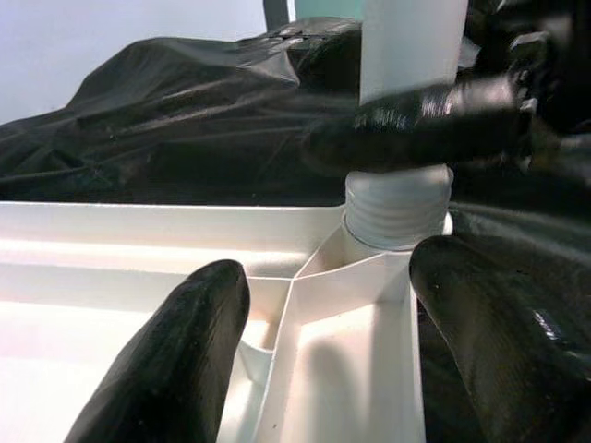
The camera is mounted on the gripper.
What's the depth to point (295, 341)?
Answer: Approximately 15.4 cm.
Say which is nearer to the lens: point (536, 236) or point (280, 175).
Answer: Point (536, 236) is nearer.
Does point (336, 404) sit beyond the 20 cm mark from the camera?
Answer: No
